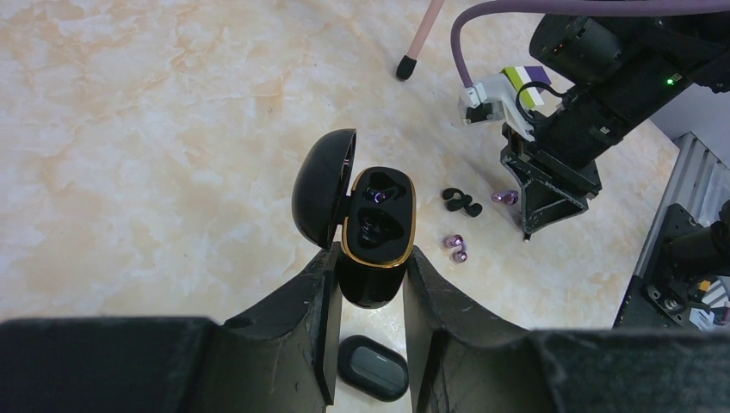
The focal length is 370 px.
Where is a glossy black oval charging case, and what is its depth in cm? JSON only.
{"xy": [374, 212], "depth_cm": 12.0}
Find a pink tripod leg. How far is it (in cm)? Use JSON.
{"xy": [406, 66], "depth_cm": 44.9}
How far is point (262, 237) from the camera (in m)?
0.33
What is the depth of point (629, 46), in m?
0.28
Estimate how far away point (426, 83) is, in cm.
47.7
